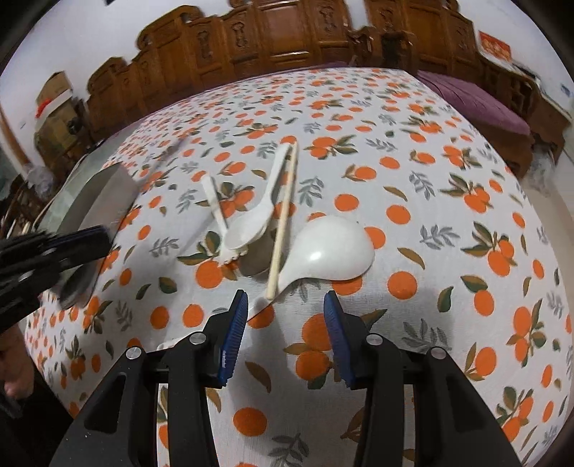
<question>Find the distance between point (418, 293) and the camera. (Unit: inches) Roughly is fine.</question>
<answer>Estimated at 5 inches.</answer>
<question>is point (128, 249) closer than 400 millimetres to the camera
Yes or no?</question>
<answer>yes</answer>
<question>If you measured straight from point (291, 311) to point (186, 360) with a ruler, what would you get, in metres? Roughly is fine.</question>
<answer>Looks like 0.09 metres.</answer>
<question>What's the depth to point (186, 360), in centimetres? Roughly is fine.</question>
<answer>I'd estimate 6 centimetres.</answer>
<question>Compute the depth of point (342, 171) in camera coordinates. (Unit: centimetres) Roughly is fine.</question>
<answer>Maybe 20 centimetres.</answer>
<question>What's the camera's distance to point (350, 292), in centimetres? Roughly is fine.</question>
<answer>I'd estimate 14 centimetres.</answer>
